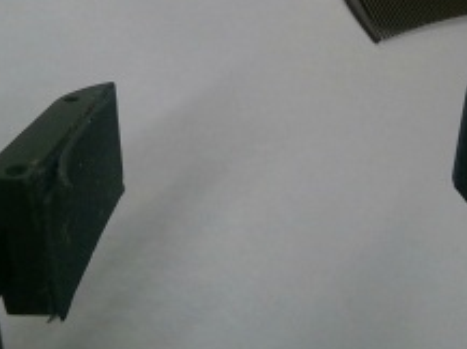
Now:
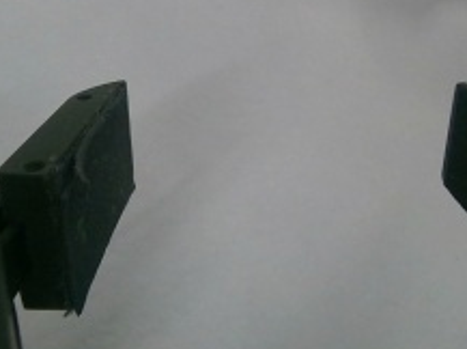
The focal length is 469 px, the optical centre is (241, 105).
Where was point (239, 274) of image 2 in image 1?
[237, 191]
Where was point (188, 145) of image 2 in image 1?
[184, 76]
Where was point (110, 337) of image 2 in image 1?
[117, 242]
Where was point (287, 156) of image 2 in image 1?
[280, 87]
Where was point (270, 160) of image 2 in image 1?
[263, 91]
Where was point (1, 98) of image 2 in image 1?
[4, 32]
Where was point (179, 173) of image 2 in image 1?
[177, 101]
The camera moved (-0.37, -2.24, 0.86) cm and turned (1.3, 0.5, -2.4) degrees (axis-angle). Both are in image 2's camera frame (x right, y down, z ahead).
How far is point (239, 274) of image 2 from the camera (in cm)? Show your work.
In image 1: (237, 191)
Lens distortion: small
Corrected for the turn = (237, 191) rotated by (-1.3, -0.5, 2.4) degrees = (229, 202)
Disparity in y = 202 − 274 = -72 px
Pixels from centre = 202 − 105 = 97 px
Depth = (focal length × move down − pixels from centre × move ahead) ÷ disparity = (469 × (-2.24) − 97 × 0.86) ÷ (-72) = (-1050.56 − 83.42) ÷ (-72) = -1133.98 ÷ (-72) = 15.7 cm
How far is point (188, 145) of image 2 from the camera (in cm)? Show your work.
In image 1: (184, 76)
Lens distortion: small
Corrected for the turn = (184, 76) rotated by (-1.3, -0.5, 2.4) degrees = (181, 84)
Disparity in y = 84 − 145 = -61 px
Pixels from centre = 84 − 105 = -21 px
Depth = (focal length × move down − pixels from centre × move ahead) ÷ disparity = (469 × (-2.24) − (-21) × 0.86) ÷ (-61) = (-1050.56 − (-18.06)) ÷ (-61) = -1032.5 ÷ (-61) = 16.9 cm
